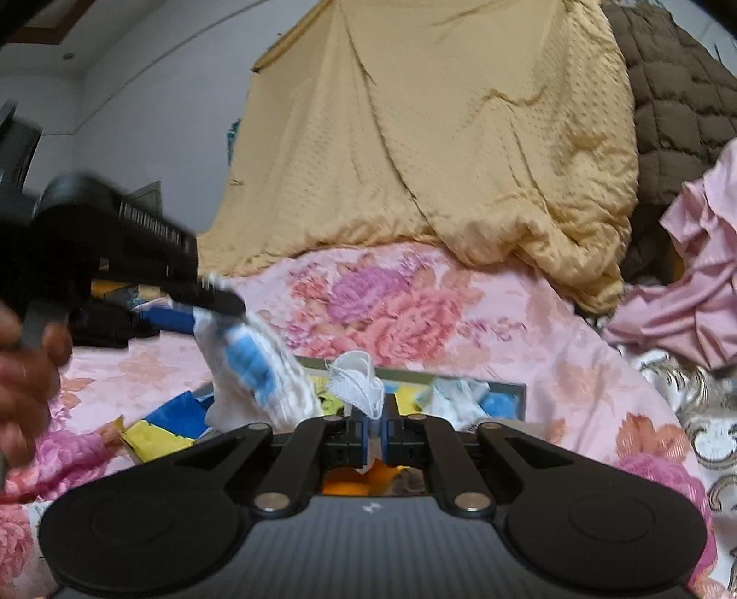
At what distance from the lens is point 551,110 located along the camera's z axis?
57.4 centimetres

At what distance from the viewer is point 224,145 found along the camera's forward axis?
1.176m

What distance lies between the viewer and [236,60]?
103.9 centimetres

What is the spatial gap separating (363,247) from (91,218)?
56.3 cm

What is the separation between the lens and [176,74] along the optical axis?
1.132 metres

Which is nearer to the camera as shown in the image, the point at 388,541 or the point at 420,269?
the point at 388,541

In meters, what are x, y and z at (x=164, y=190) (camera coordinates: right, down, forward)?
(-1.004, -0.624, 1.338)

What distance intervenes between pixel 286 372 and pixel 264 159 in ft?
3.215

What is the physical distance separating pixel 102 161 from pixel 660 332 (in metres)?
2.509

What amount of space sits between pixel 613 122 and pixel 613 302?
308 millimetres

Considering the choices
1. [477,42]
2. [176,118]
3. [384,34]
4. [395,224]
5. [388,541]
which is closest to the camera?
[388,541]

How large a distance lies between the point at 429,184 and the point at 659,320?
0.508 m

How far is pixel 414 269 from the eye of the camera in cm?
57.8

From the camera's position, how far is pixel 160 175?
4.334 feet

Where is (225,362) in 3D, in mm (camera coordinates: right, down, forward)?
(-93, 27, 201)

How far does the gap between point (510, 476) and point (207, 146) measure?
1561 millimetres

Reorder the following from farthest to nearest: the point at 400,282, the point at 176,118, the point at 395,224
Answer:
the point at 176,118
the point at 395,224
the point at 400,282

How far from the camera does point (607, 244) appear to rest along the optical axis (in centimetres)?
43.0

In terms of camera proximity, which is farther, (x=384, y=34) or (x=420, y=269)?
(x=384, y=34)

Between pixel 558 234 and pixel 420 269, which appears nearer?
pixel 558 234

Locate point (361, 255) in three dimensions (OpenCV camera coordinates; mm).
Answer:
(-21, -121, 630)

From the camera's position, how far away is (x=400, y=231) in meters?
0.624

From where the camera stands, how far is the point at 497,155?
2.210 feet
